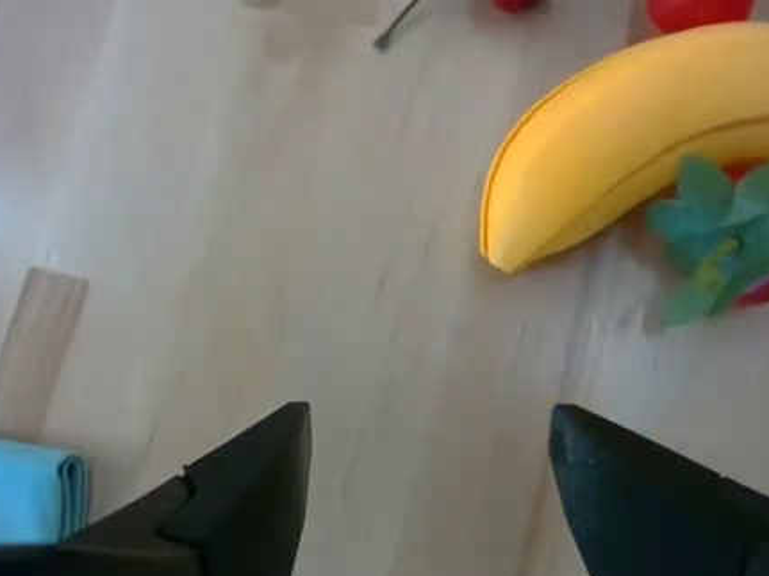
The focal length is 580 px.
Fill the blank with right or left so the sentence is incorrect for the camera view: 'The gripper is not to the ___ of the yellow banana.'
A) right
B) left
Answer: B)
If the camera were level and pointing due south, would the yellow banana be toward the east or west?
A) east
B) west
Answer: B)
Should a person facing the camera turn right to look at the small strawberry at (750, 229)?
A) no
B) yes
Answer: A)
